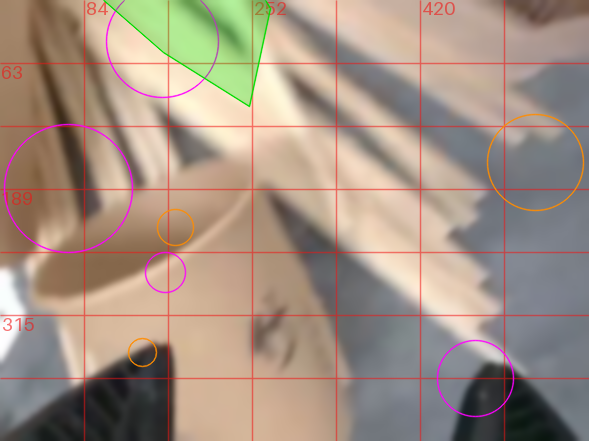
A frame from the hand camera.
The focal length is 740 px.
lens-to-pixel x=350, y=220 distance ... 26.1 cm.
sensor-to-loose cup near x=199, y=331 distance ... 18.1 cm.
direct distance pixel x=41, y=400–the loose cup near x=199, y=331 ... 10.8 cm.
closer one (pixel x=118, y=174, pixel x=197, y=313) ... Pixel x=197, y=313.
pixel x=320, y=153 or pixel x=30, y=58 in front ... Pixel x=30, y=58.
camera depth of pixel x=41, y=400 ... 25.7 cm.
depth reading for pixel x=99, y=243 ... 24.0 cm.
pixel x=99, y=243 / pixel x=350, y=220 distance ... 8.6 cm.
